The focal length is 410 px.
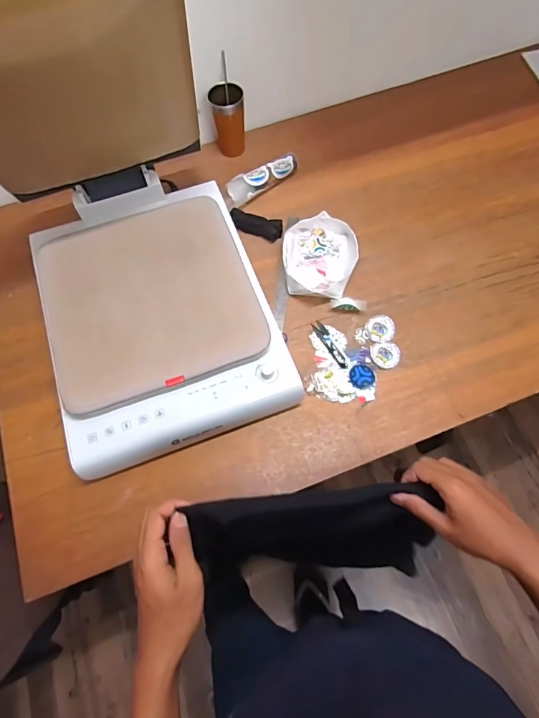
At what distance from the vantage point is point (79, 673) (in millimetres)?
1308

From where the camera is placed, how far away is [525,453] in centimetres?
149.5

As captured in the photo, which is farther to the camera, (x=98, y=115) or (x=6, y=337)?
(x=6, y=337)

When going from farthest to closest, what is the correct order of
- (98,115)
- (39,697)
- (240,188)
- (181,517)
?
(39,697) > (240,188) > (98,115) > (181,517)

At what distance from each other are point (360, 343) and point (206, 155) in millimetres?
654

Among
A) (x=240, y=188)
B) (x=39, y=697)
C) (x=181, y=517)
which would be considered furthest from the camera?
(x=39, y=697)

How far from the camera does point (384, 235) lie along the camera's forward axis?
3.104ft

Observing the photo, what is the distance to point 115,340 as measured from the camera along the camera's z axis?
0.732 metres

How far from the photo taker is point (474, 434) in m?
1.586

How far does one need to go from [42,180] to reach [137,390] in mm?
485

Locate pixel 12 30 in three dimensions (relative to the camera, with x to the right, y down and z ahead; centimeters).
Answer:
(-32.7, -41.9, 52.6)

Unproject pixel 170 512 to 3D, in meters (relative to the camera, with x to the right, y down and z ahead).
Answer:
(-0.103, 0.159, 0.427)

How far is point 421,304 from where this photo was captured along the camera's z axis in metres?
0.890

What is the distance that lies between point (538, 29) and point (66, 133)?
1.484 metres

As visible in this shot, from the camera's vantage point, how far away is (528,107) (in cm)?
108.1

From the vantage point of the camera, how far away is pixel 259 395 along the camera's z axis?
0.752 m

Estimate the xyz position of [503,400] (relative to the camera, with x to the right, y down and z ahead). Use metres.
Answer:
(0.459, 0.082, 0.810)

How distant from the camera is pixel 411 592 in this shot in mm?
1372

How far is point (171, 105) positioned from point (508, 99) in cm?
88.3

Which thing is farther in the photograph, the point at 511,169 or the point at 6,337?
the point at 511,169

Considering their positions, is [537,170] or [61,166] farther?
[537,170]

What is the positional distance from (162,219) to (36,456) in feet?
1.674

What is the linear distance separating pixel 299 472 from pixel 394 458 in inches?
33.23
